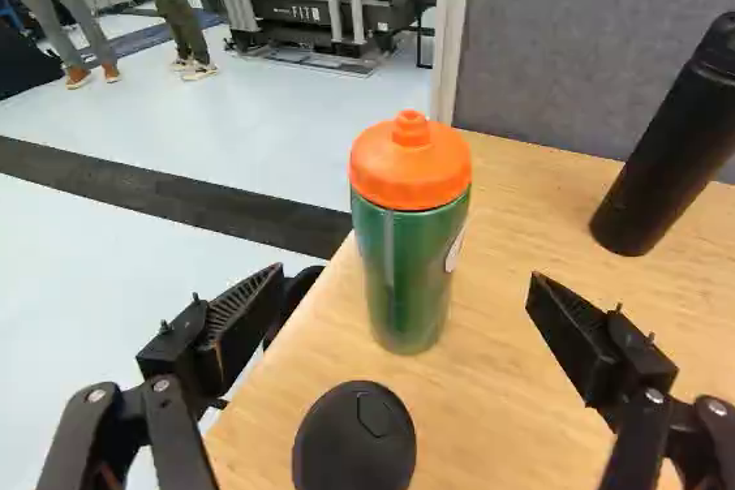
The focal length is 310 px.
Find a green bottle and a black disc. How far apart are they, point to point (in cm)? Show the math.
Green bottle: at (409, 160), depth ≈ 15.4 cm
Black disc: at (355, 451), depth ≈ 22.6 cm
Difference across the image ≈ 20.7 cm
Depth difference = 22.6 - 15.4 = 7.2 cm
Straight-line distance = √(difference across the image² + depth difference²) = √(20.7² + 7.2²) = 21.9 cm
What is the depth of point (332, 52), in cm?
285.9
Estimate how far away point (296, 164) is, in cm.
163.4
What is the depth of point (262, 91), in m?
2.301
